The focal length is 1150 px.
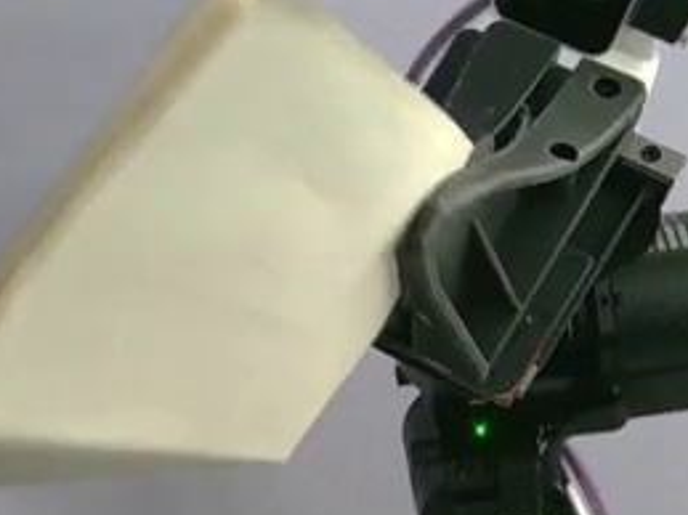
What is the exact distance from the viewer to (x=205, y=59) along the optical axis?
17.7 cm

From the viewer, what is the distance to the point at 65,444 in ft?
0.701

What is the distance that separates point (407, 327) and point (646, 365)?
0.457 ft

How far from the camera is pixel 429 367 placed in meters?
0.342

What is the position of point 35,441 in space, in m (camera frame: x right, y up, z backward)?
(-0.058, -0.034, -0.207)

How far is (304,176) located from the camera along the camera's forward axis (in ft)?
0.725

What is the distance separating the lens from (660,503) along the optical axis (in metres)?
0.860

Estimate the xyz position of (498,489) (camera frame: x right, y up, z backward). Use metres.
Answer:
(0.056, -0.087, -0.436)

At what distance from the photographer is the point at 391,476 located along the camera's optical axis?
0.895 m

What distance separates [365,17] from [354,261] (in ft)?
1.989

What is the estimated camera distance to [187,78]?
0.177 meters

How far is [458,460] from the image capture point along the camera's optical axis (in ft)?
1.440

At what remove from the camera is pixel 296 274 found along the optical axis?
9.49 inches

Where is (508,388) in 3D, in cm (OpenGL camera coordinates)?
(4.5, -3.7, -33.1)
